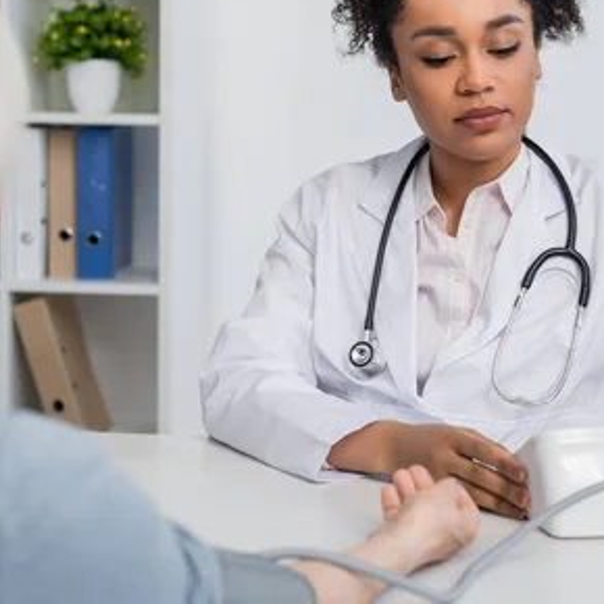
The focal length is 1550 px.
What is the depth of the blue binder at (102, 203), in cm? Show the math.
Edge pixels: (103, 126), (102, 279)
Physical size ≈ 32.0 cm
Size in pixels = √((103 − 102)² + (279 − 126)²) = 153 px
Depth = focal length × physical size / size in pixels = 1550 × 32.0 / 153 = 324.2 cm
